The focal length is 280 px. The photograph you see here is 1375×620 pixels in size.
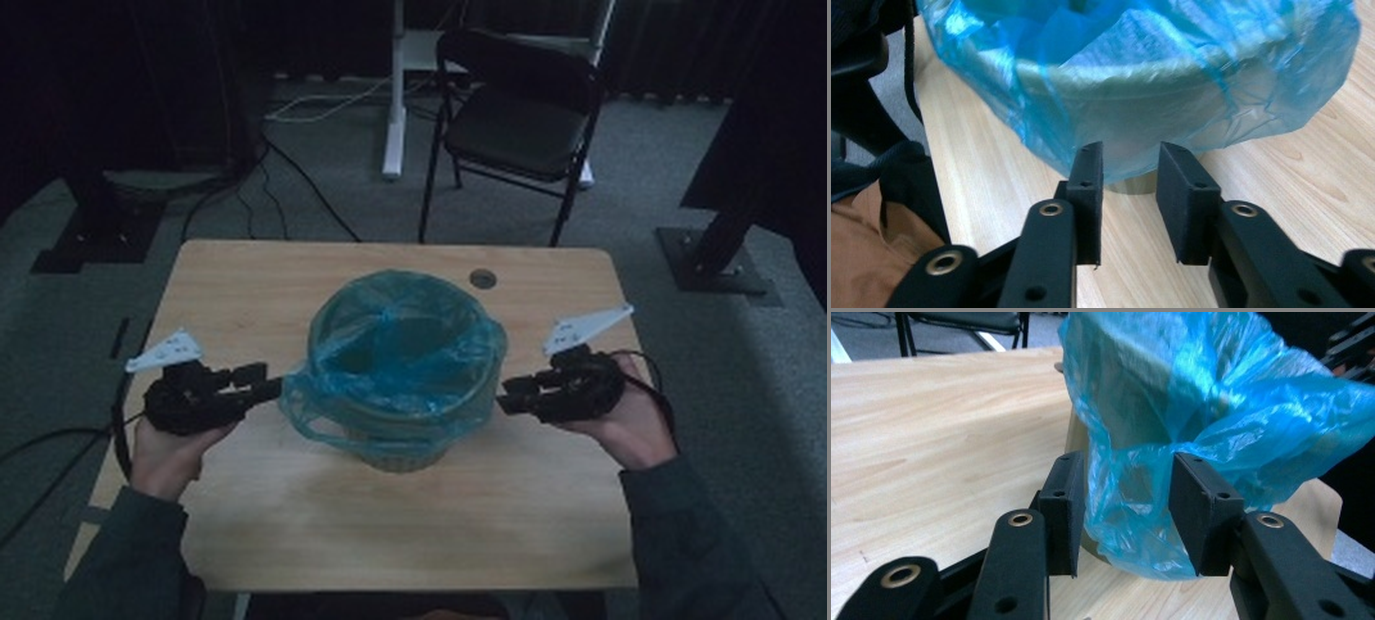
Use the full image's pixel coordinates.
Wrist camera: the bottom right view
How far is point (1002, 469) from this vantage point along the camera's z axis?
1.030 feet

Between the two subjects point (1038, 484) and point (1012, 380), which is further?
point (1012, 380)

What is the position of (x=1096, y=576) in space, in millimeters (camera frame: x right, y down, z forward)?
(-5, 102, 259)

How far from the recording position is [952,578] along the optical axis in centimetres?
6.3

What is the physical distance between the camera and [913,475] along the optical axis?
27.4cm

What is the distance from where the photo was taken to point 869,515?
235 mm

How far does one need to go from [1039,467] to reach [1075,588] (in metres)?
0.15

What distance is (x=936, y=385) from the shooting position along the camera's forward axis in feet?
1.25

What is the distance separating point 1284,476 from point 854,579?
29.1 cm

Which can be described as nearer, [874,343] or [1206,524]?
[1206,524]

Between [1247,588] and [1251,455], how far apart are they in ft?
0.27

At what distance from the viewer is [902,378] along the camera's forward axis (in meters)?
0.37

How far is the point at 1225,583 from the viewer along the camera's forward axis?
0.30 meters

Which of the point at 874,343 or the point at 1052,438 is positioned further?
the point at 874,343

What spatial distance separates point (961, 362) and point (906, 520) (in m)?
0.29

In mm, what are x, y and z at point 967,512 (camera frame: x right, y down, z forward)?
(-129, 44, 264)

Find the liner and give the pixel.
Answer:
(1139,510)

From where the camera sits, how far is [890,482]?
0.26 m
